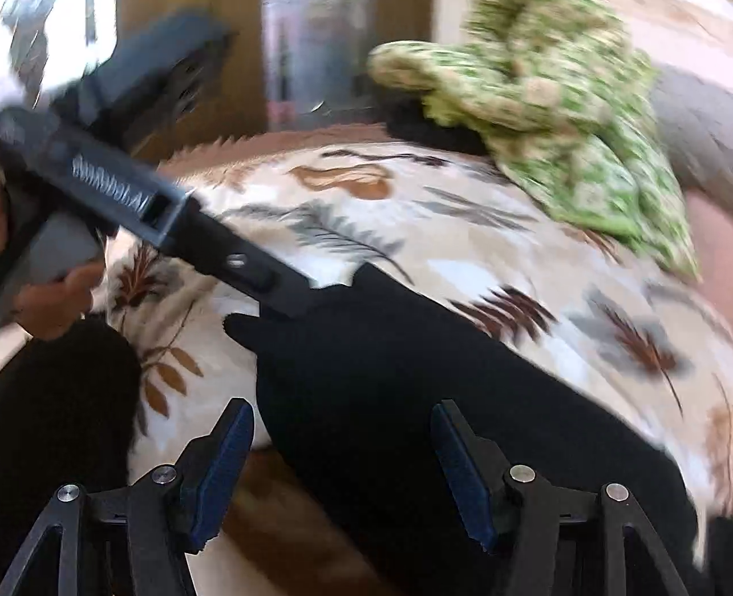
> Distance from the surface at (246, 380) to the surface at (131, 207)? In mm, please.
133 mm
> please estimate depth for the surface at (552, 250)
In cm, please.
34.2 cm
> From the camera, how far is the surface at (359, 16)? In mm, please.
834 mm
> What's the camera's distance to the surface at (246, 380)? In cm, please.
19.4 cm
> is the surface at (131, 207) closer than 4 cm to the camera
no
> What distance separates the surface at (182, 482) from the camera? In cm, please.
6.7 cm
